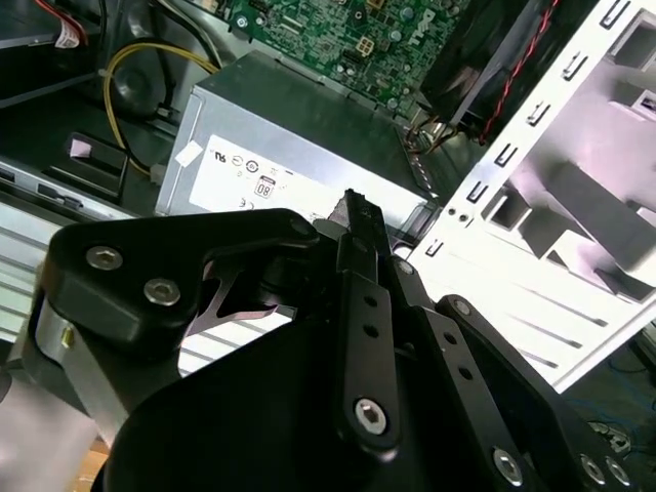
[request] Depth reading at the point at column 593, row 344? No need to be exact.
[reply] ~19 inches
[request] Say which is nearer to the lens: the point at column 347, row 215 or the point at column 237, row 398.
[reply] The point at column 237, row 398
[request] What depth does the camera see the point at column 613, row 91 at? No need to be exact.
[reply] ~13 inches
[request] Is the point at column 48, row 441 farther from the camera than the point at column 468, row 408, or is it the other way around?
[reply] The point at column 48, row 441
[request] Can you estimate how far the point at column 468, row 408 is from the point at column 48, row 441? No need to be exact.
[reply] ~18 inches
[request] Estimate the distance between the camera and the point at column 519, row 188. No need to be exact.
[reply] ~15 inches
